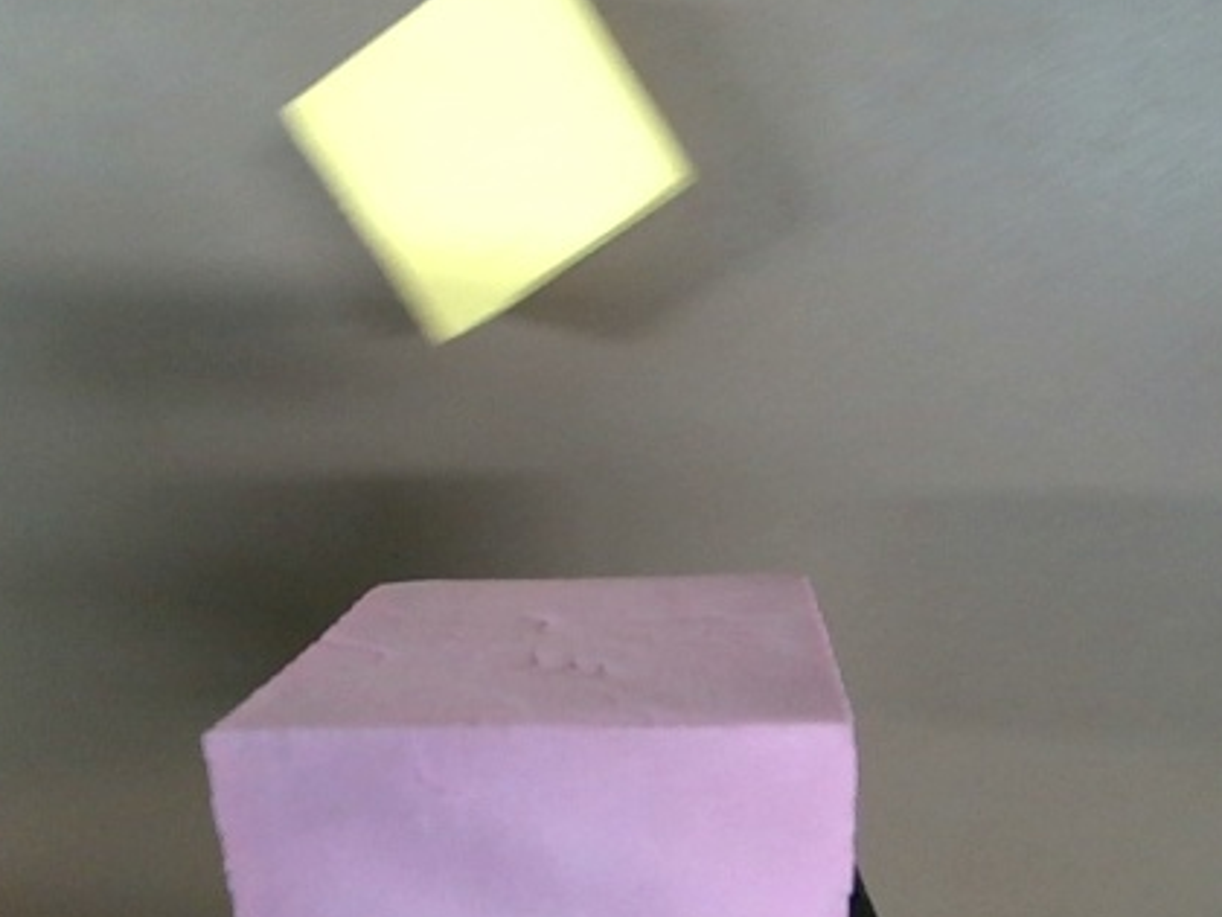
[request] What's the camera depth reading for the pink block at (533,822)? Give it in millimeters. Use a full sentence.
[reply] The distance from the camera to the pink block at (533,822) is 106 mm.
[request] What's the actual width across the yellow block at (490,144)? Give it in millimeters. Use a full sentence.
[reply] The yellow block at (490,144) has a width of 65 mm.
